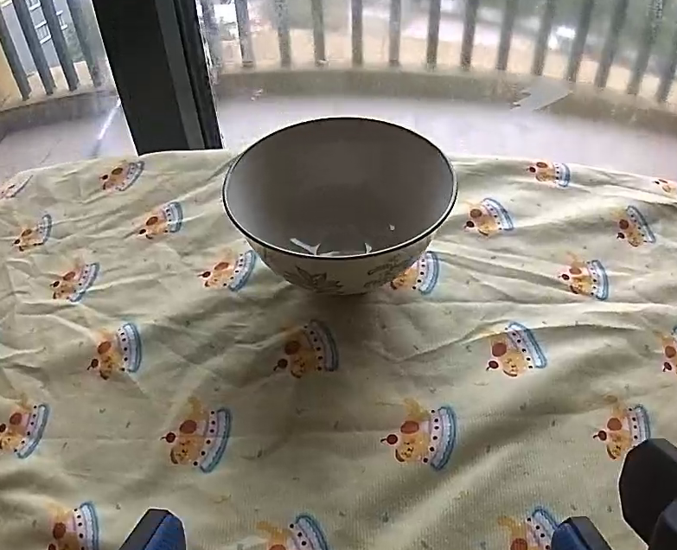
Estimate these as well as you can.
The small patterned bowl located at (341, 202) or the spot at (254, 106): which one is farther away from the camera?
That's the spot at (254, 106).
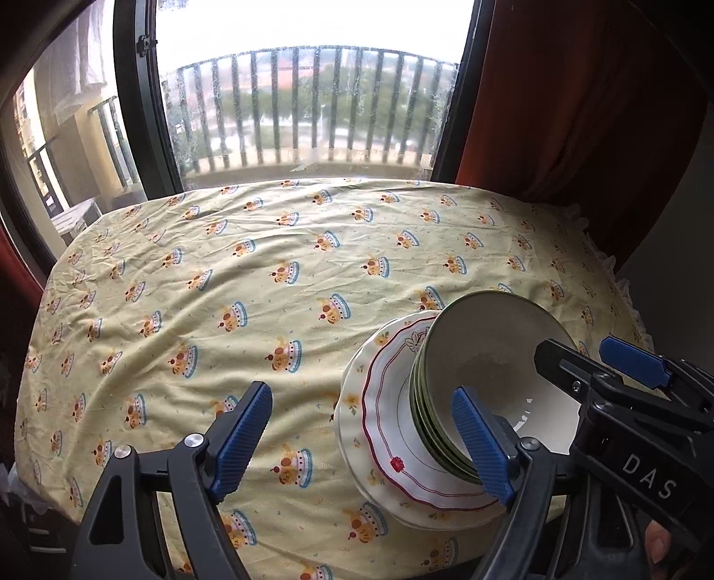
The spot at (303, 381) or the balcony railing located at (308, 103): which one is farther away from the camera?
That's the balcony railing located at (308, 103).
